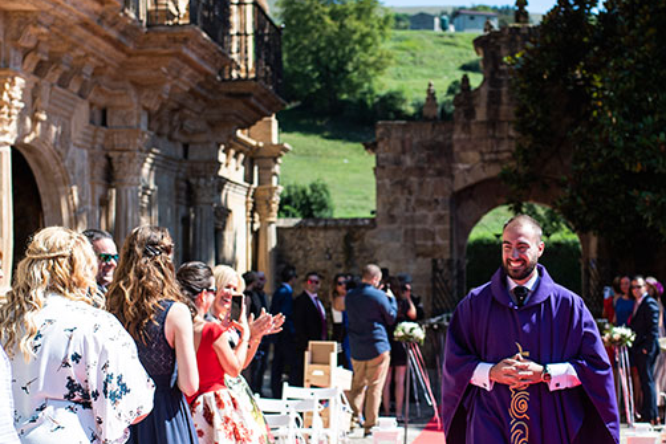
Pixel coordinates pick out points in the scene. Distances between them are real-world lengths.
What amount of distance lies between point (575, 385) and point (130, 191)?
10653 millimetres

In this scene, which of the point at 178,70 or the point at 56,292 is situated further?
the point at 178,70

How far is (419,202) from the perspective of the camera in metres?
24.3

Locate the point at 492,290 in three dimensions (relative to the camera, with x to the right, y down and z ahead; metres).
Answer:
(0.80, 0.35, 5.81)

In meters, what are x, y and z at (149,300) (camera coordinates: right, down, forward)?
(-0.83, 0.36, 5.39)

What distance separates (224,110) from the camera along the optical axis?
731 inches

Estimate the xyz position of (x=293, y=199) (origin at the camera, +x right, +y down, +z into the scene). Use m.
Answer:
(-1.69, -0.98, 52.19)

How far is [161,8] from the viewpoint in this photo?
16297 millimetres

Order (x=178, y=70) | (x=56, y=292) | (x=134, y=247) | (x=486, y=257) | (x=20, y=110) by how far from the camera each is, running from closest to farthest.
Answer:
(x=56, y=292)
(x=134, y=247)
(x=20, y=110)
(x=178, y=70)
(x=486, y=257)

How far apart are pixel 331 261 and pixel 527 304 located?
24569mm

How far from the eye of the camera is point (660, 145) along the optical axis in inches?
632

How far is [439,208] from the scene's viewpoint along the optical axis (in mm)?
24235

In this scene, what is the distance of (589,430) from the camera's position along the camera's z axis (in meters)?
5.71

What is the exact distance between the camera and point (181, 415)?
543 centimetres

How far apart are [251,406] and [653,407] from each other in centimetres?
857

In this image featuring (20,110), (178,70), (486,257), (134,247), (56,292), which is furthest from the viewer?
(486,257)

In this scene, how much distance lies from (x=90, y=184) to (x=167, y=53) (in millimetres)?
1896

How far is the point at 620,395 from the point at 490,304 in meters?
10.9

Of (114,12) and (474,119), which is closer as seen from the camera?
(114,12)

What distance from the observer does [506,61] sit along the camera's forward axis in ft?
72.7

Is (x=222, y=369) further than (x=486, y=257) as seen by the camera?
No

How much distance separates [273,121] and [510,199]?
606 centimetres

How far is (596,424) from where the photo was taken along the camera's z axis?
5700mm
